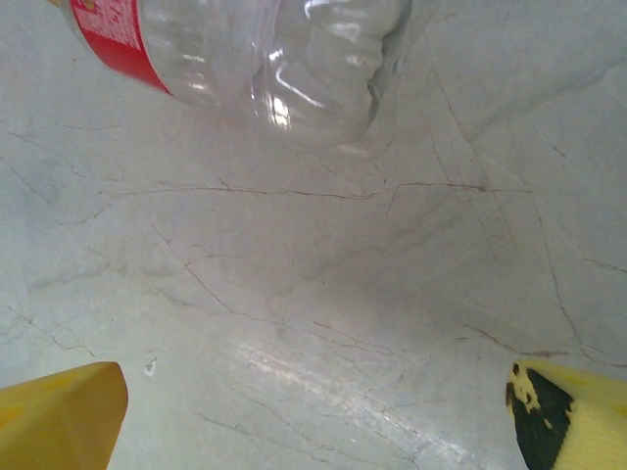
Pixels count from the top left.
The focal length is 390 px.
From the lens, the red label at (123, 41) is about 11.0 cm away.
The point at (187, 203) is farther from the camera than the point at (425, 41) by 4.0 cm.
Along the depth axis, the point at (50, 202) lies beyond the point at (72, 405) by 13.0 cm.
